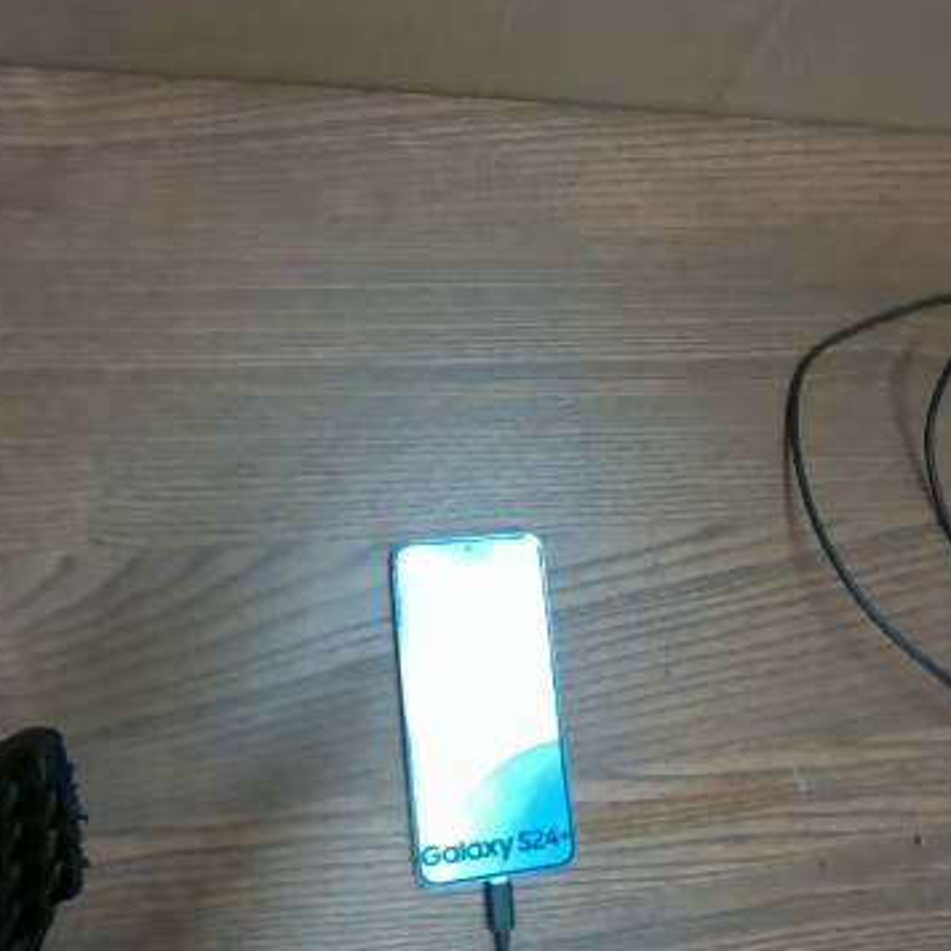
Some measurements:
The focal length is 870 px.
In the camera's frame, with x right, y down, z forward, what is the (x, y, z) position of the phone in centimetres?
[-1.1, 7.2, 42.1]
